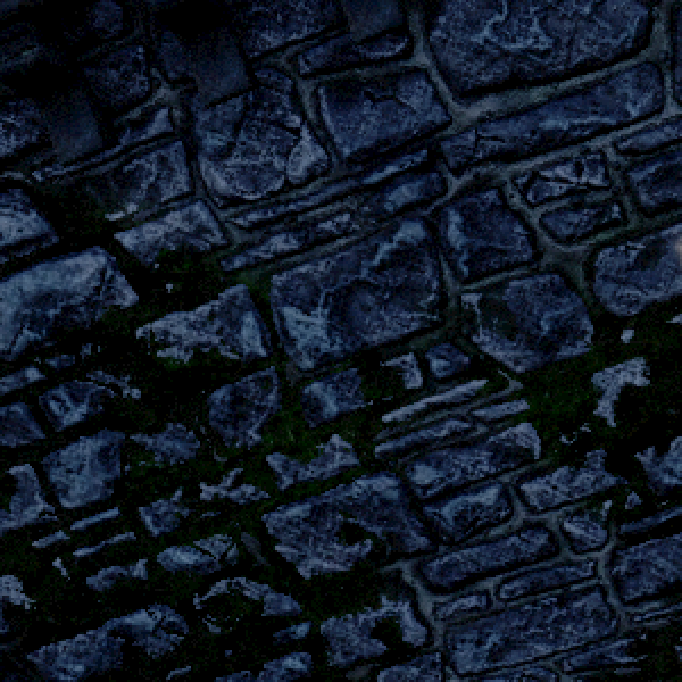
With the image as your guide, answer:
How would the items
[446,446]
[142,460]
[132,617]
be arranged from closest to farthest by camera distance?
[446,446]
[142,460]
[132,617]

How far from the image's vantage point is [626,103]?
418 cm

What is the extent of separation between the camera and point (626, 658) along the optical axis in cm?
603

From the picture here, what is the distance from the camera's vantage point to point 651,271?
15.2 feet

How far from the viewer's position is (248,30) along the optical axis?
14.1ft

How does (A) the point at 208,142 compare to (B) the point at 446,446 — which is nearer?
(A) the point at 208,142

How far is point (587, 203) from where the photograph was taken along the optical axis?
4498 mm

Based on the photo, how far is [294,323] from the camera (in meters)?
5.14

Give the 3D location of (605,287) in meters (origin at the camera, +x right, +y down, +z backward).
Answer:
(1.79, -0.37, -4.73)

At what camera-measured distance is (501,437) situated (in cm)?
532

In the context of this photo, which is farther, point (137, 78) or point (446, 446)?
point (446, 446)

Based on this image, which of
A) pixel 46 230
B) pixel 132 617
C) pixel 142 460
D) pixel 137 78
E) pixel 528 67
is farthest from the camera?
pixel 132 617

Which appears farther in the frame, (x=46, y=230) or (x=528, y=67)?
(x=46, y=230)

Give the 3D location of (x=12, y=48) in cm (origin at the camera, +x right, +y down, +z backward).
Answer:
(-187, -170, -421)

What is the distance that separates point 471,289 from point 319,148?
1.38 m

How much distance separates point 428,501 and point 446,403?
813 mm

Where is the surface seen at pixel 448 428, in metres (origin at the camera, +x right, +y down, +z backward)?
(0.80, 0.58, -5.34)

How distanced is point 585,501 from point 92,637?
4.00 metres

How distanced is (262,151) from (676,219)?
2731 millimetres

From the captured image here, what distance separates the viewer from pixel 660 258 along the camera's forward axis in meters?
4.59

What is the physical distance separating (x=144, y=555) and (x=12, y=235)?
2608mm

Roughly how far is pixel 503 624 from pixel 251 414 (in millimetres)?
2576

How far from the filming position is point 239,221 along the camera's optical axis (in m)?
4.86
